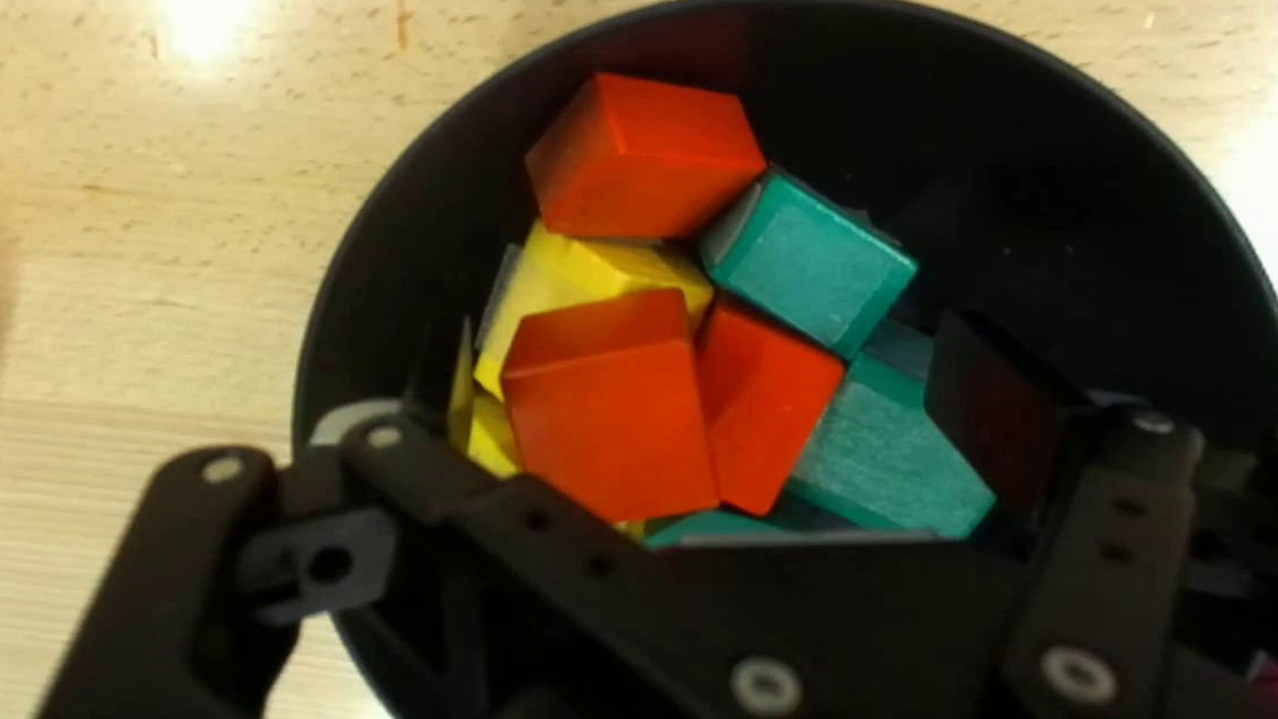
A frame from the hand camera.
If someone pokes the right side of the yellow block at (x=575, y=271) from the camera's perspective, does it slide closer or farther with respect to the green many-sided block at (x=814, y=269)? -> Farther.
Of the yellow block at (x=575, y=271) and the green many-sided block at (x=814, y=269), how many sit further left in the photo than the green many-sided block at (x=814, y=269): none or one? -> One.
